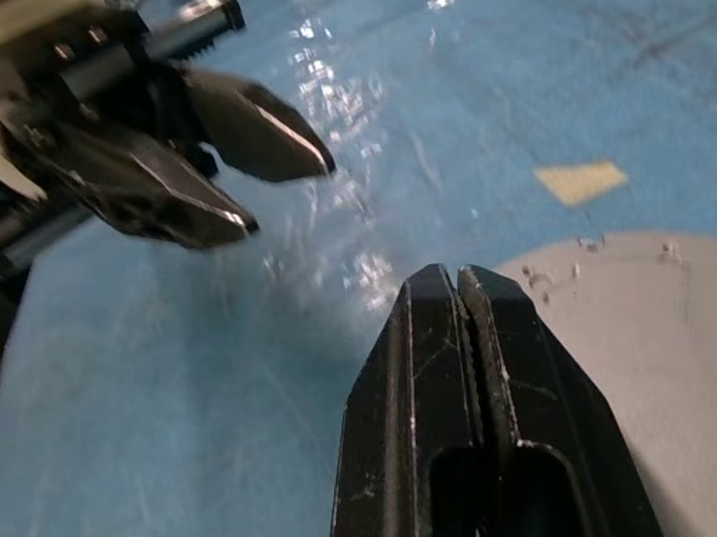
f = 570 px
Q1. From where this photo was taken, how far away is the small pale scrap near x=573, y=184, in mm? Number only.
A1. 214

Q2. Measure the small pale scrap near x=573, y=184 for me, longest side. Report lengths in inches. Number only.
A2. 1.1

